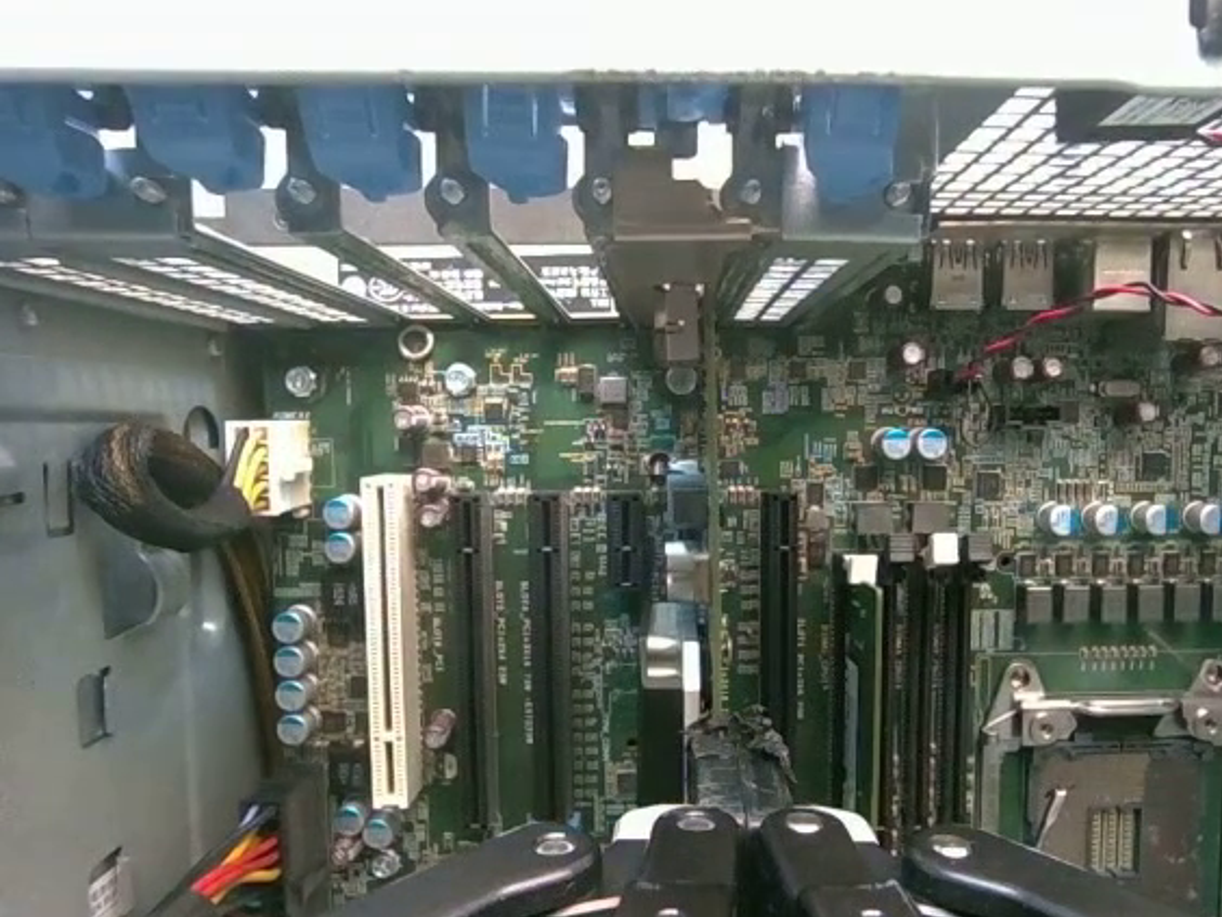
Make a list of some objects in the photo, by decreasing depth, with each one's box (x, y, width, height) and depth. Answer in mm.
- black memory slot: [526, 494, 48, 328]; 228 mm
- cylindrical capacitor: [1036, 501, 41, 37]; 228 mm
- cylindrical capacitor: [1081, 501, 39, 37]; 227 mm
- cylindrical capacitor: [362, 809, 41, 41]; 226 mm
- cylindrical capacitor: [422, 709, 35, 41]; 226 mm
- cylindrical capacitor: [871, 427, 41, 35]; 223 mm
- black memory slot: [760, 492, 40, 262]; 223 mm
- cylindrical capacitor: [275, 707, 46, 39]; 222 mm
- cylindrical capacitor: [273, 674, 45, 39]; 222 mm
- cylindrical capacitor: [271, 605, 47, 39]; 222 mm
- cylindrical capacitor: [273, 642, 45, 37]; 222 mm
- white expansion slot: [360, 475, 62, 334]; 215 mm
- blue plastic clip: [464, 85, 104, 119]; 105 mm
- blue plastic clip: [126, 85, 138, 108]; 104 mm
- blue plastic clip: [802, 85, 99, 119]; 104 mm
- blue plastic clip: [0, 85, 108, 114]; 104 mm
- blue plastic clip: [297, 85, 125, 117]; 103 mm

